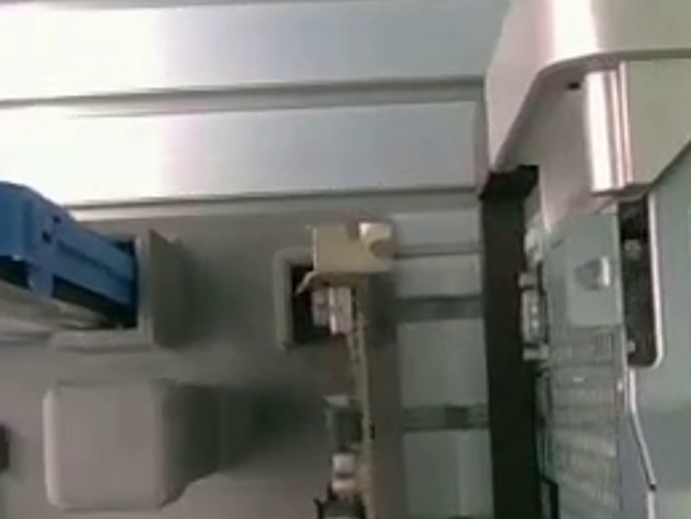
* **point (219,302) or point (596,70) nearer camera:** point (596,70)
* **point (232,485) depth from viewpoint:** 36.6cm
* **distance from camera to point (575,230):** 23.3cm
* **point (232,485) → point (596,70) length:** 20.8cm
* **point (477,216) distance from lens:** 38.5cm
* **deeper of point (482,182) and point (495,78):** point (482,182)
